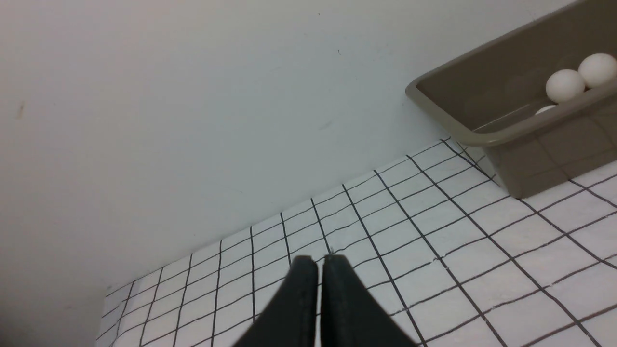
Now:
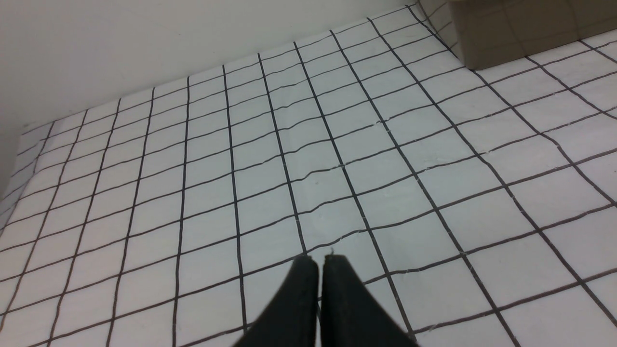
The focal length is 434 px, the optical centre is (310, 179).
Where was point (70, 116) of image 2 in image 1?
[148, 275]
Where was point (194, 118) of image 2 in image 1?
[259, 268]
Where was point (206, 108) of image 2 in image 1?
[269, 257]
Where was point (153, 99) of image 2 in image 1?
[221, 251]
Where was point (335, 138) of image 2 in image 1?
[395, 279]
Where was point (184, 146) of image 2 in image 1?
[252, 298]
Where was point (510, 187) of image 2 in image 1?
[582, 323]
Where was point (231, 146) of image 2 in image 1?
hidden
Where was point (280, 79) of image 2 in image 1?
[334, 222]
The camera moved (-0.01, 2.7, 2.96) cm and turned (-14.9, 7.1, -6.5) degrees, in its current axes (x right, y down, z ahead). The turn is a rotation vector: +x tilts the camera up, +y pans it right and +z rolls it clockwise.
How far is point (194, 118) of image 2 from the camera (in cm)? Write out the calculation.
Same point in image 1: (259, 268)
Lens distortion: small
Corrected for the turn = (259, 268) rotated by (14.9, -7.1, 6.5) degrees = (201, 145)
Disparity in y = 145 - 118 = 27 px
Pixels from centre = 145 - 179 = -34 px
Depth = (focal length * move down - pixels from centre * move ahead) / disparity = (434 * 2.7 - (-34) * 2.96) / 27 = (1171.8 - (-100.64)) / 27 = 1272.44 / 27 = 47.1 cm
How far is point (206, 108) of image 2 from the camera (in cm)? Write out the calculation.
Same point in image 1: (269, 257)
Lens distortion: small
Corrected for the turn = (269, 257) rotated by (14.9, -7.1, 6.5) degrees = (212, 135)
Disparity in y = 135 - 108 = 27 px
Pixels from centre = 135 - 179 = -44 px
Depth = (focal length * move down - pixels from centre * move ahead) / disparity = (434 * 2.7 - (-44) * 2.96) / 27 = (1171.8 - (-130.24)) / 27 = 1302.04 / 27 = 48.2 cm
